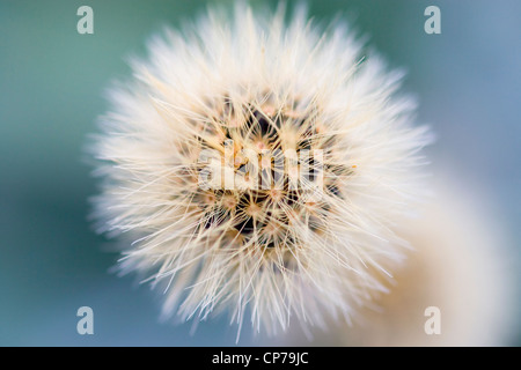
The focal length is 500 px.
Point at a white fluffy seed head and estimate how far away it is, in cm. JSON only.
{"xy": [247, 217], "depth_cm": 3.9}
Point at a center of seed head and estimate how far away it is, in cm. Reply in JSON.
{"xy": [271, 199], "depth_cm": 3.8}
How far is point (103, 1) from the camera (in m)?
0.055
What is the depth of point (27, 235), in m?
0.058
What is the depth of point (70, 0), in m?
0.056
